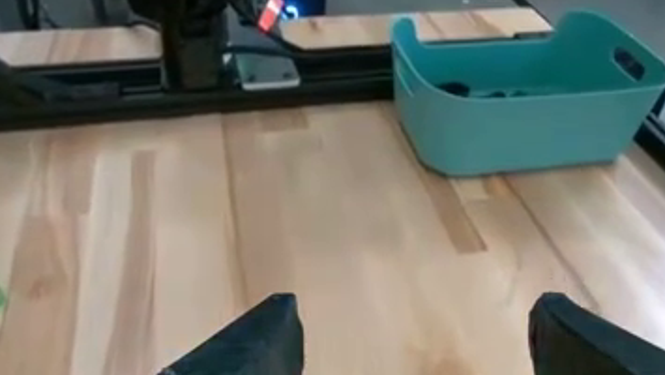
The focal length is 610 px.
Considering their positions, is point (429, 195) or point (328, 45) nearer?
point (429, 195)

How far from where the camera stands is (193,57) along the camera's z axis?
50.6cm

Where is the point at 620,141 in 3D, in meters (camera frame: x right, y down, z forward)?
(0.229, -0.037, 0.473)

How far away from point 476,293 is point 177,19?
0.996ft

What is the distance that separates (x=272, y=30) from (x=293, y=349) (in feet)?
1.638

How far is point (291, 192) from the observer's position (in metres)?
0.454

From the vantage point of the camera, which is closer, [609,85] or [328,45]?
[609,85]

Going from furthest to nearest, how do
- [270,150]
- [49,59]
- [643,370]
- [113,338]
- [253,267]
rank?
[49,59] → [270,150] → [253,267] → [113,338] → [643,370]

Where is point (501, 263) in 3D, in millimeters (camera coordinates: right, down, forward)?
(113, 51, 402)

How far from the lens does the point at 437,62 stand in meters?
0.543

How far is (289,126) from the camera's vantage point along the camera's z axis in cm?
52.3

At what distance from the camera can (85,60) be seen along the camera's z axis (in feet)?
1.965

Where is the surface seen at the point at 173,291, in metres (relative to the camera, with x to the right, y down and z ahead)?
(-0.097, 0.064, 0.377)

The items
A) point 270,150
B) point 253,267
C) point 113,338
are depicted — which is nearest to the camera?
point 113,338

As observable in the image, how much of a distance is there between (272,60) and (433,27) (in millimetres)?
226

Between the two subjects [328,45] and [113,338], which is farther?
[328,45]

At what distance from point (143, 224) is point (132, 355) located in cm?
11.0

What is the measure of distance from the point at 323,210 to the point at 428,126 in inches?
3.97

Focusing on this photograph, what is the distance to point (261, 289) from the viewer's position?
380mm

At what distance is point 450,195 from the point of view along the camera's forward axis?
45.7 cm

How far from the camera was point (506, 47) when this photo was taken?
1.807 ft

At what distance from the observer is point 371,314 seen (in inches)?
14.36

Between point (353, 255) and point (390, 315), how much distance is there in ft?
0.180
